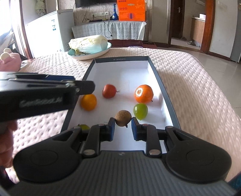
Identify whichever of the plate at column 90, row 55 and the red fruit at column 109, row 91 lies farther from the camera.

Farther: the plate

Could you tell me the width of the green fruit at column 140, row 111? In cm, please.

My estimate is 2.6 centimetres.

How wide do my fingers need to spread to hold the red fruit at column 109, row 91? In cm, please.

Roughly 2.8 centimetres.

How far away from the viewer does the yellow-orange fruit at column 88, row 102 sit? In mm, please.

The camera is 213 millimetres from the yellow-orange fruit at column 88, row 102.

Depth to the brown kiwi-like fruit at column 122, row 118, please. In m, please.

0.140 metres, roughly.

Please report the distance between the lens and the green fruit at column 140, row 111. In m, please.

0.191 metres.

